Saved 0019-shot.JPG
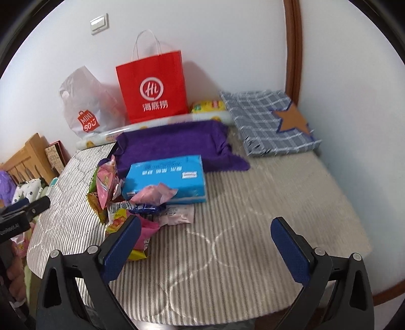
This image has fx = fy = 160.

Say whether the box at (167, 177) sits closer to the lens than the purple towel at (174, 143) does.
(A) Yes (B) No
A

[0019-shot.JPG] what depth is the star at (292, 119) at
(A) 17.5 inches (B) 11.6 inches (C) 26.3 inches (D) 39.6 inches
A

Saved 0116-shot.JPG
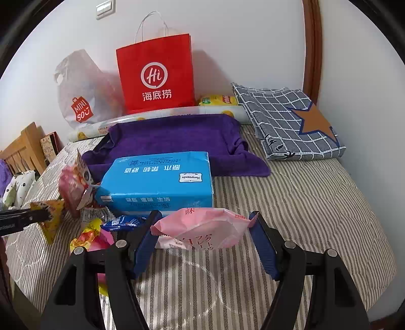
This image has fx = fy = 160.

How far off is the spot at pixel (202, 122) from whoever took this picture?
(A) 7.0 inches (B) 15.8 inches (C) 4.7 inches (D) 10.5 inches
B

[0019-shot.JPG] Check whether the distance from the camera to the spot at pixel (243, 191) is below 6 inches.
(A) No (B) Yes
A

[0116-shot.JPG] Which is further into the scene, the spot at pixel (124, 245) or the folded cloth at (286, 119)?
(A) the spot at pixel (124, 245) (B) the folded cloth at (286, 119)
B

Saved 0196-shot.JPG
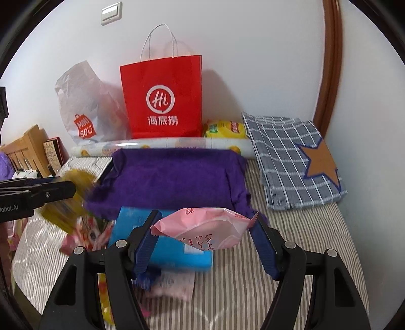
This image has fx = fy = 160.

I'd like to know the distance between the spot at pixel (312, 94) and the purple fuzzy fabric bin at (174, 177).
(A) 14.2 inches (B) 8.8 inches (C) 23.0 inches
C

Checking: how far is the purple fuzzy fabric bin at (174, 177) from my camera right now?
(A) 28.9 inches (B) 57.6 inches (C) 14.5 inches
C

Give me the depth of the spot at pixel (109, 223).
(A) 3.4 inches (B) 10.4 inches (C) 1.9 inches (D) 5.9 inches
B

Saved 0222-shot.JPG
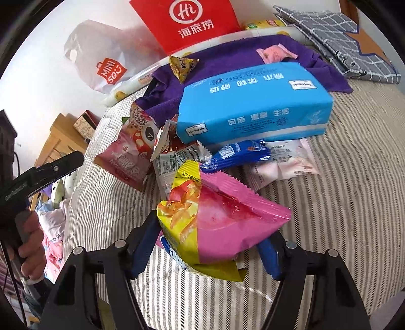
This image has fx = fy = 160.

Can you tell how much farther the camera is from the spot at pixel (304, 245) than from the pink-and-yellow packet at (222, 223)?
0.8 inches

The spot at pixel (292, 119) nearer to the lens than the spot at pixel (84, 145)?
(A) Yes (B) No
A

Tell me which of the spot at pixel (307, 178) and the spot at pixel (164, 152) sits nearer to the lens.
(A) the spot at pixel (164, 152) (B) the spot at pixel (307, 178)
B

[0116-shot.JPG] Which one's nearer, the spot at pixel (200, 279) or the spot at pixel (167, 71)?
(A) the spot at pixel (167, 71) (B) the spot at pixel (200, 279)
B

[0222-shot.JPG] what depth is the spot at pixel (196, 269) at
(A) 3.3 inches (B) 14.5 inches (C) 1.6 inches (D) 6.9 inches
A

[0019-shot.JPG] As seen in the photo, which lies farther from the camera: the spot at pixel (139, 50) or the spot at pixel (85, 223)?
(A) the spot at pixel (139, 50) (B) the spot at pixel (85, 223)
A

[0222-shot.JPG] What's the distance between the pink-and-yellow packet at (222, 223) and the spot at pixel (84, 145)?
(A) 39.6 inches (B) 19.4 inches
A

